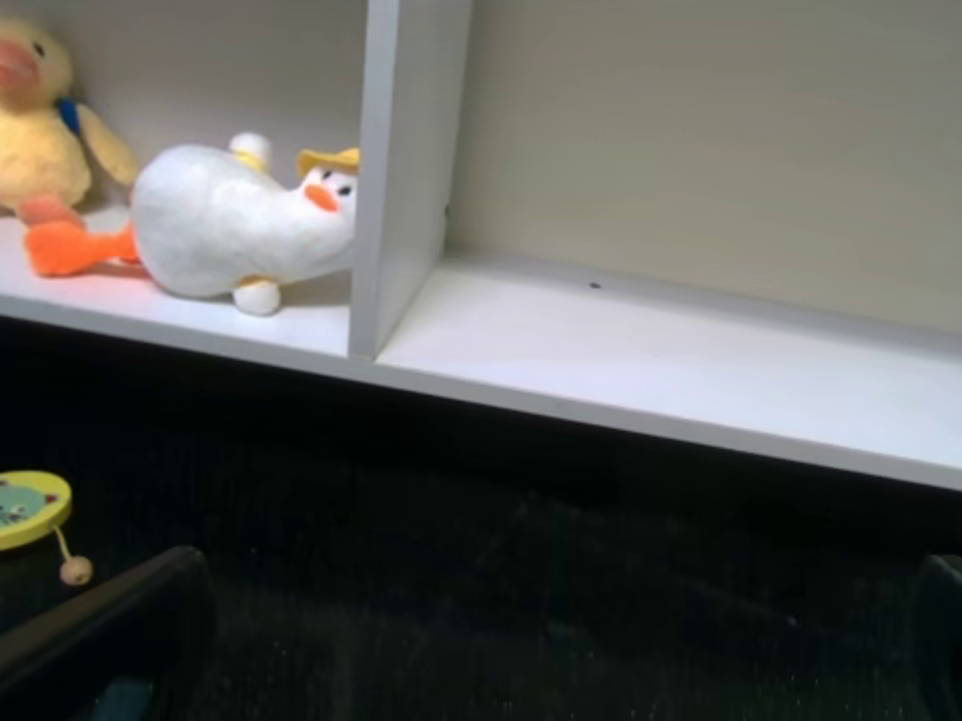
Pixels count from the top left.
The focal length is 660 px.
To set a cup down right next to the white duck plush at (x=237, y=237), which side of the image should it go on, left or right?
left

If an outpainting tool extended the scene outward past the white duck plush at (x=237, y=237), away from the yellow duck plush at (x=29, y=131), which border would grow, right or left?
right

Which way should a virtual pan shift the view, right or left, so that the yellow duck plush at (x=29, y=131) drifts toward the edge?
right

